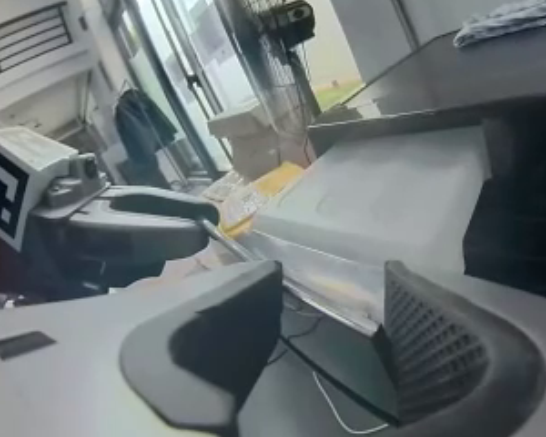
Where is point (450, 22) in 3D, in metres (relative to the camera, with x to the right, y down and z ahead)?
(0.543, -0.577, 0.583)

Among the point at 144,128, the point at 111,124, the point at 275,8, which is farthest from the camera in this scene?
the point at 111,124

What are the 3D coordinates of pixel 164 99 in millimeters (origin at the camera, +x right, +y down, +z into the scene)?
(-1366, -1354, 3094)

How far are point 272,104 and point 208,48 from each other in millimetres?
1499

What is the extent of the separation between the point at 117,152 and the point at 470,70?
4835 millimetres

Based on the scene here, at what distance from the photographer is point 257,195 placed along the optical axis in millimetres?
1070

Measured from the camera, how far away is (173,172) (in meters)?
3.858

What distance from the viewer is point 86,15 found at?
2.885 metres

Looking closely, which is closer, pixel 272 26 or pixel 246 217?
pixel 272 26

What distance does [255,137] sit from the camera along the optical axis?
4.534 feet

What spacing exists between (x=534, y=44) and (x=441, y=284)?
288 millimetres

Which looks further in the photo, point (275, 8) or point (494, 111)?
point (275, 8)

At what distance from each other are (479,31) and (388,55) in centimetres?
64.7

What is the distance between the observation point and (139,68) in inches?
127.71

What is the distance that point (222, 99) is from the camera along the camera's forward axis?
2.328 meters

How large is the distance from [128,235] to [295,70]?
2.874ft

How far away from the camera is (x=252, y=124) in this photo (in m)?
1.298

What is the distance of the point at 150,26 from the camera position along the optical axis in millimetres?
2456

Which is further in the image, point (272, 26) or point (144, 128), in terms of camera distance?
point (144, 128)

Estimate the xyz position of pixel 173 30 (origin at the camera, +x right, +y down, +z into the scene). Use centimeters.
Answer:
(-102.2, -167.6, 216.7)

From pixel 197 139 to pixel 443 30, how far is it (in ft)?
9.814

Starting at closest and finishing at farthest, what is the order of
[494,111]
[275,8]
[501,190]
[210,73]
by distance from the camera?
[494,111] < [501,190] < [275,8] < [210,73]

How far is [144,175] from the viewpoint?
3.652 meters
